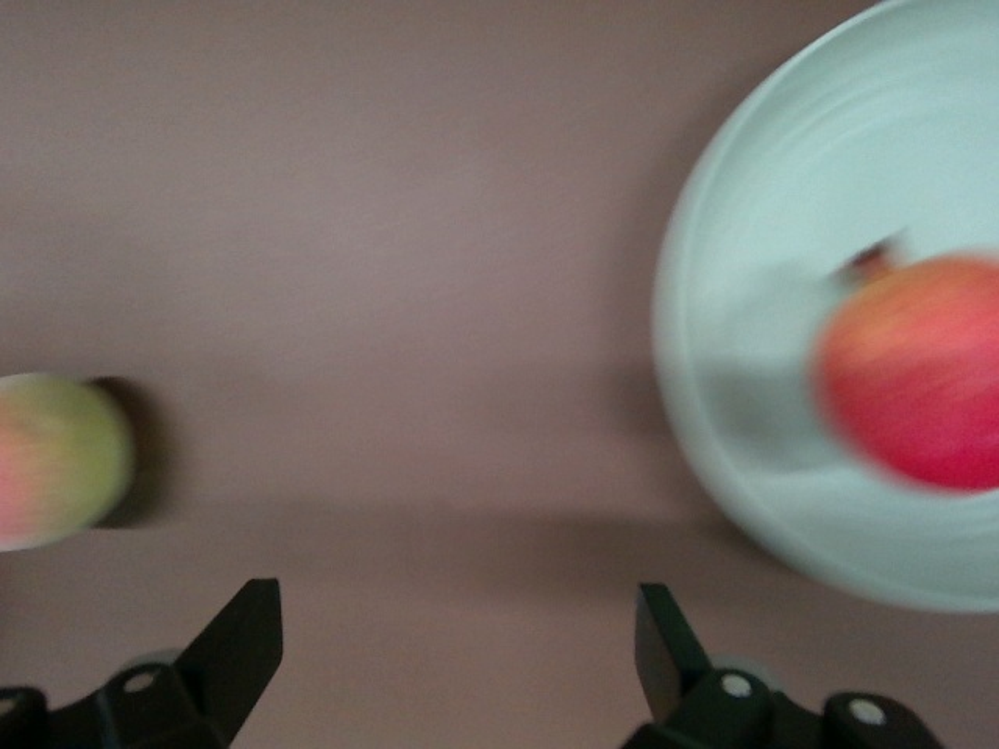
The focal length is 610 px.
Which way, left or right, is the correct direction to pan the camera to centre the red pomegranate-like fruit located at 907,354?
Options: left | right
right

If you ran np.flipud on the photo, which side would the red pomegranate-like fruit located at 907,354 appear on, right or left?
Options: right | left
right

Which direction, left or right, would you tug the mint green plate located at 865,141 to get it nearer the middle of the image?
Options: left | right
left

